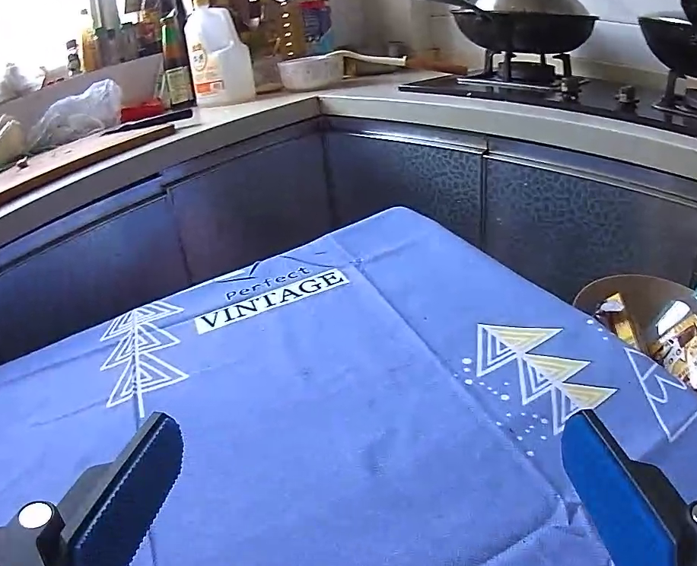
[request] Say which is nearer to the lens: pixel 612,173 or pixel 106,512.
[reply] Pixel 106,512 is closest.
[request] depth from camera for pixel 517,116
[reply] It's roughly 62.5 centimeters from the lens.
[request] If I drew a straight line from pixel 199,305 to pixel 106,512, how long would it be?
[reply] Roughly 44.5 centimeters.
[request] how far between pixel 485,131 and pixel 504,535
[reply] About 59.4 centimeters apart.
